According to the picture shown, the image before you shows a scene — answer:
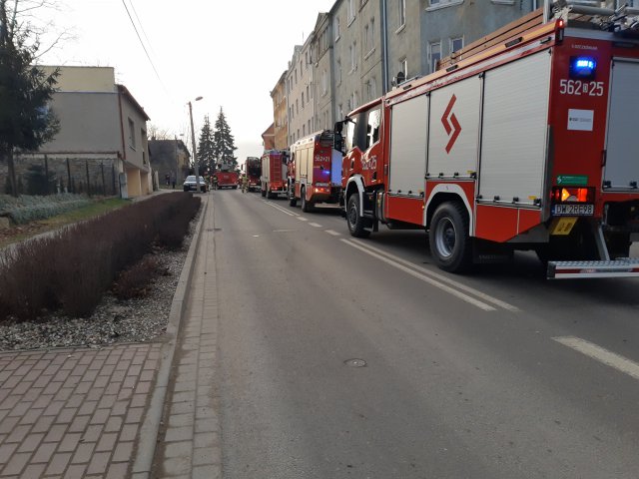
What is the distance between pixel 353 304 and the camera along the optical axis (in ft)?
20.3

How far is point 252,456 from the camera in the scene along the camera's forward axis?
292 cm

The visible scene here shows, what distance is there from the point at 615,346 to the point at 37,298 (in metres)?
5.71

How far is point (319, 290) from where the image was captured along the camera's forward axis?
693cm

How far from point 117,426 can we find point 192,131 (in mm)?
41203

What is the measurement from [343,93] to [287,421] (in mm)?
32706

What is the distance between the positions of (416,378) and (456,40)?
2014 centimetres

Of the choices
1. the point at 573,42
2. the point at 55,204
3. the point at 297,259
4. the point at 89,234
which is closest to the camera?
the point at 573,42

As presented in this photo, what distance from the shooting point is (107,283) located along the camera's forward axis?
5750 mm

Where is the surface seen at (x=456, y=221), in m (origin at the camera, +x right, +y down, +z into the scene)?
(2.12, -0.28, 7.55)

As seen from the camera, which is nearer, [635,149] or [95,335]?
[95,335]

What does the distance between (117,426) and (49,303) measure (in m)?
2.62

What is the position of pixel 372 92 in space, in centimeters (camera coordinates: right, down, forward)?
(306, -843, 2805)

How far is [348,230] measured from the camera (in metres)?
13.9

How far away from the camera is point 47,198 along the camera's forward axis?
18.2 metres

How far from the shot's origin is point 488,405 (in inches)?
139

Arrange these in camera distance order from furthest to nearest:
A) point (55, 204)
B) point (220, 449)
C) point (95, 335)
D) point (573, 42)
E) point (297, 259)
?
point (55, 204) → point (297, 259) → point (573, 42) → point (95, 335) → point (220, 449)

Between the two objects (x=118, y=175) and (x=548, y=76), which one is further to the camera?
(x=118, y=175)

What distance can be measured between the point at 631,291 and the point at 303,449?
5.83 m

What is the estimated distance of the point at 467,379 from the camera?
3.95 m

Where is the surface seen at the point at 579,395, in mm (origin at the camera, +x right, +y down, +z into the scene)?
(1934, 1162, 3641)

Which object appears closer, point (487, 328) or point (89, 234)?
point (487, 328)

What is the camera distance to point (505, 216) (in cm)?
645
